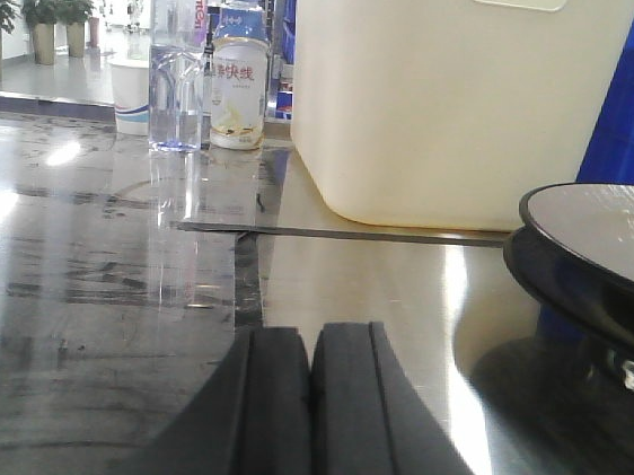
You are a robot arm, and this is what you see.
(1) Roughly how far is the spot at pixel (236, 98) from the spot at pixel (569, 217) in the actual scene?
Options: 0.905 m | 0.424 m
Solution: 0.424 m
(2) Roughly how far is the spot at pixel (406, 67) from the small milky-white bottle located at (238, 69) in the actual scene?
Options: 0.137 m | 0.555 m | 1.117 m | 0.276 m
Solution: 0.276 m
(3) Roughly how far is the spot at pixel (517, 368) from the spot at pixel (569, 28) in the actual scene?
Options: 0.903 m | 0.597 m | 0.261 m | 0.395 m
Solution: 0.261 m
